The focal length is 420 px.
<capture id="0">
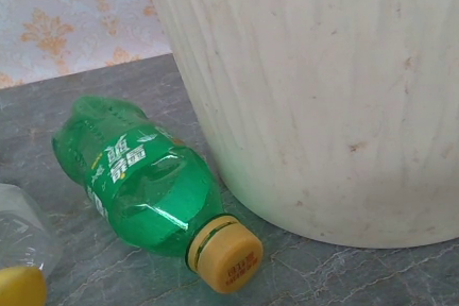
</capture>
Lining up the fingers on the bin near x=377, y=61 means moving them 4.1 centimetres right and 3.3 centimetres up.
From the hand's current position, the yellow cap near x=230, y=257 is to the left.
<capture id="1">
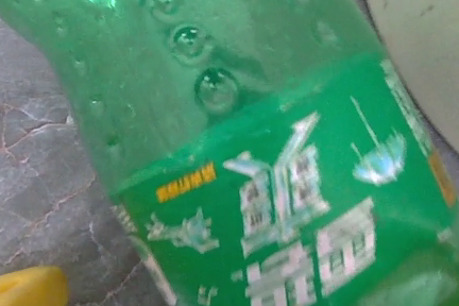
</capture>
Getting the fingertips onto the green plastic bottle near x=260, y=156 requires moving 0.1 centimetres right, 4.3 centimetres up and 1.6 centimetres back.
